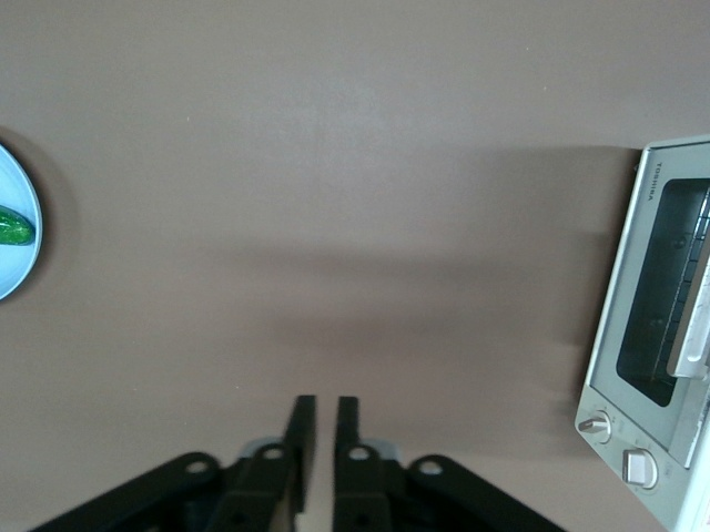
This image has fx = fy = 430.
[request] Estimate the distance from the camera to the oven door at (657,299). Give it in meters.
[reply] 0.477
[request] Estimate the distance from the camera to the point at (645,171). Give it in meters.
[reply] 0.483
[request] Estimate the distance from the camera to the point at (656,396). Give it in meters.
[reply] 0.438
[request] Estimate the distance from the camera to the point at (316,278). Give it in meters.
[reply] 0.535
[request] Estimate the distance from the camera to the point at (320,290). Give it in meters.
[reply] 0.538
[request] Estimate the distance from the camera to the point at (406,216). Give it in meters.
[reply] 0.522
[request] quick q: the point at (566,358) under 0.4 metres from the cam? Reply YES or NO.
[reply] NO.
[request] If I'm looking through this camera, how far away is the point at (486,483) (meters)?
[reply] 0.094
